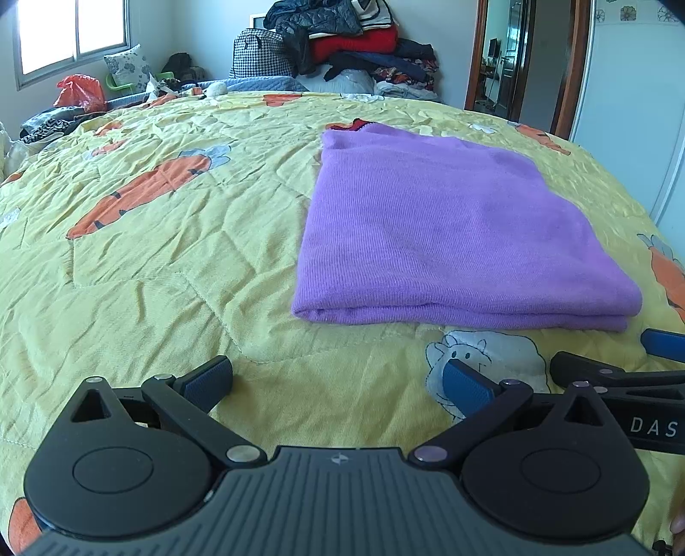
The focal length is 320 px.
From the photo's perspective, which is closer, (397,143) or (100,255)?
(100,255)

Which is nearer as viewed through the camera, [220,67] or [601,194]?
[601,194]

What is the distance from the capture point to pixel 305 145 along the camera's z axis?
1.209 feet

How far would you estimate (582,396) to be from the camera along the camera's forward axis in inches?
2.60

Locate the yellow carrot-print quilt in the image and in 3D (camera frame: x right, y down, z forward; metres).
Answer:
(171, 256), at (-0.119, -0.021, 0.205)

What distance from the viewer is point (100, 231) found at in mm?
236

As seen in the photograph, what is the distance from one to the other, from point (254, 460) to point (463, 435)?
0.047 m

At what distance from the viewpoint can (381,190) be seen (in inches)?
8.87

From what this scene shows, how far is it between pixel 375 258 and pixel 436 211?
2.75 inches

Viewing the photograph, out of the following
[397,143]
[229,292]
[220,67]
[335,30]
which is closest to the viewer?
[229,292]

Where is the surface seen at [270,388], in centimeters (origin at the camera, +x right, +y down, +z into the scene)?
(-3.1, 4.6, 13.7)

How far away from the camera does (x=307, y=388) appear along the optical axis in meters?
0.138

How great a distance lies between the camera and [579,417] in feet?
0.214

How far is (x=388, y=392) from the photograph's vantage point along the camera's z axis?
13.7 cm

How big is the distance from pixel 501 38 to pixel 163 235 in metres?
4.504

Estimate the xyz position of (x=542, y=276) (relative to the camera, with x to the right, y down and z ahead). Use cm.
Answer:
(12.8, -0.6, 17.0)

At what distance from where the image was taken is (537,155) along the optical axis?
0.413 meters

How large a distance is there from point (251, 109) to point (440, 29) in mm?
2026
